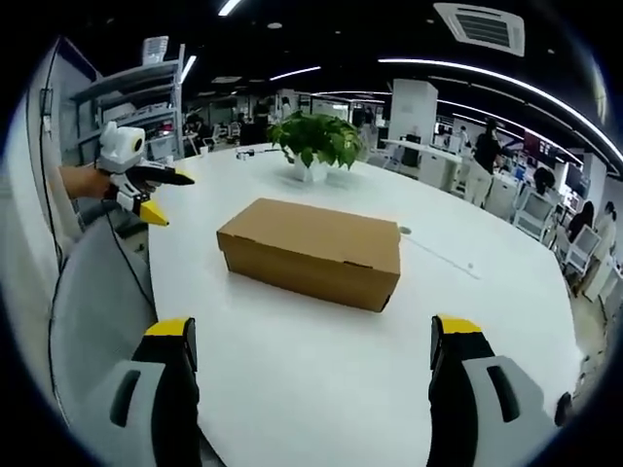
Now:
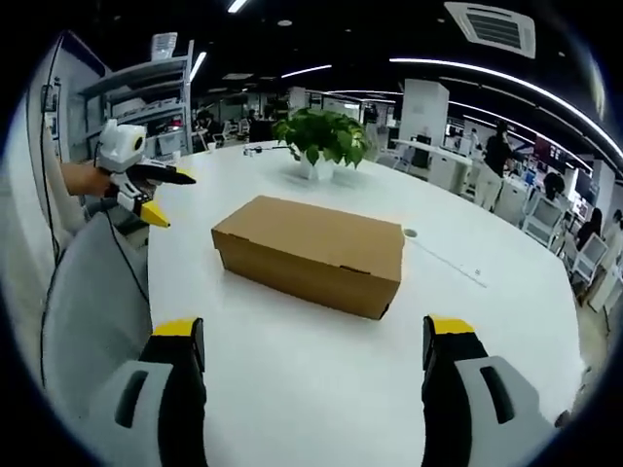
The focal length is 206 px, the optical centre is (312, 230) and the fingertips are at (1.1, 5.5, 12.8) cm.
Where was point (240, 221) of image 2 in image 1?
[244, 223]
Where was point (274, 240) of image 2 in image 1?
[279, 240]
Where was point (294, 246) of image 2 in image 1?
[298, 245]
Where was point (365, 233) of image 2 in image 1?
[364, 231]
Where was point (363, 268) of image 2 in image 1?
[365, 262]
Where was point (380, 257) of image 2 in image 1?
[379, 252]
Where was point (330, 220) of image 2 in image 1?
[330, 220]
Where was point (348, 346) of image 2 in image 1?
[353, 338]
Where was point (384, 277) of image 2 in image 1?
[385, 270]
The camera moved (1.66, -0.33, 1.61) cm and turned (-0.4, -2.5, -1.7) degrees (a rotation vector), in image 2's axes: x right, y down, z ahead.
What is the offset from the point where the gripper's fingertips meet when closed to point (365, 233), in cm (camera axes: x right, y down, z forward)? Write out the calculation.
Match in image 1: (364, 231)
Lens distortion: small
With the camera's turn undone = (364, 231) rotated by (0.4, 2.5, 1.7) degrees = (374, 231)
Disparity in x = 374 − 365 = 9 px, too small to triangulate
Depth by eye ≈ 31.7 cm
Right of the camera ≈ 8.3 cm
Down from the camera ≈ 0.6 cm
Offset = (right, down, depth) − fingertips = (8.3, 0.6, 31.7) − (1.1, 5.5, 12.8) = (7.2, -4.9, 18.9) cm
Is that point where the fingertips would close? no
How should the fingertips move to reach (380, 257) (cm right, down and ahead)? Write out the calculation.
Match in image 1: (379, 252)
Lens distortion: small
With the camera's turn undone = (379, 252) rotated by (0.4, 2.5, 1.7) degrees = (388, 253)
Disparity in x = 388 − 380 = 8 px, too small to triangulate
Depth by eye ≈ 26.8 cm
Right of the camera ≈ 9.2 cm
Down from the camera ≈ 3.7 cm
Offset = (right, down, depth) − fingertips = (9.2, 3.7, 26.8) − (1.1, 5.5, 12.8) = (8.1, -1.8, 14.0) cm
Is that point where the fingertips would close? no
